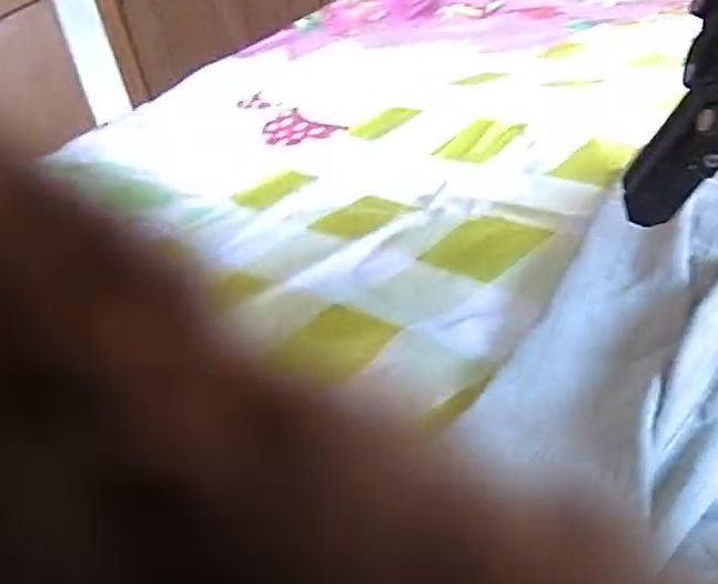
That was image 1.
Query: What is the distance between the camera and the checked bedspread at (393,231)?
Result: 20.0 in
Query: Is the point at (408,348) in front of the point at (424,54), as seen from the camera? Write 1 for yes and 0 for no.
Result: 1
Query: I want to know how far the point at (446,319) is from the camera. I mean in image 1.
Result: 15.9 in
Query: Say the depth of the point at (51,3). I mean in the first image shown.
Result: 83.0 in
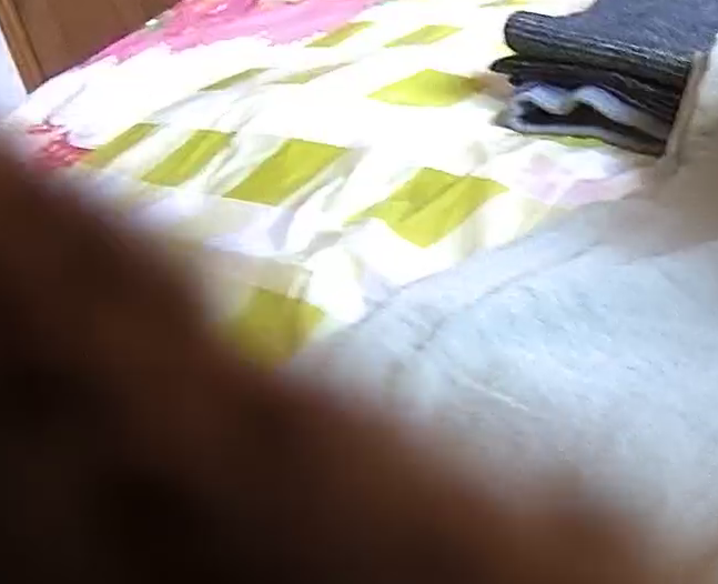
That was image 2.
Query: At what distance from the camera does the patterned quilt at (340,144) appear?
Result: 17.6 in
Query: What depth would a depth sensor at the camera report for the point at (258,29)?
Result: 33.9 in
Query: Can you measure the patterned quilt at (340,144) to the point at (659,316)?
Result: 9.9 in
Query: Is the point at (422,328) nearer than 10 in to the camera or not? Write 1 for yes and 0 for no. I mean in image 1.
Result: 0
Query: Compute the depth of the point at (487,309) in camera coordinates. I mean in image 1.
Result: 15.9 in
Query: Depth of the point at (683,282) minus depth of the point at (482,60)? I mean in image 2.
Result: -11.4 in
